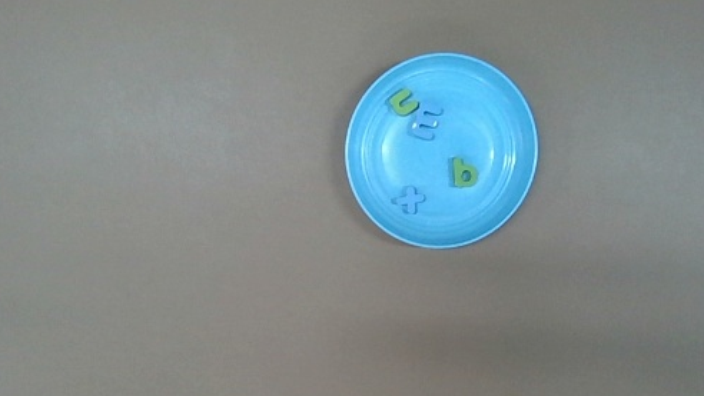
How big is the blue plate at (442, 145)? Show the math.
Real size ≈ 20.0 cm
Opposite edges: (442, 53), (442, 248)
Size in the image = 248 - 53 = 195 px
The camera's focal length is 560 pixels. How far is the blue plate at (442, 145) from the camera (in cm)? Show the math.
Distance from the camera = focal length * real size / size in the image = 560 * 20.0 / 195 = 57.4 cm
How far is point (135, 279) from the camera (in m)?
0.634
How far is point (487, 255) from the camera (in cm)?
61.9
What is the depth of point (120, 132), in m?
0.605
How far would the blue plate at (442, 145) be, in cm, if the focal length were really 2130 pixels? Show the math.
Distance from the camera = focal length * real size / size in the image = 2130 * 20.0 / 195 = 218.5 cm
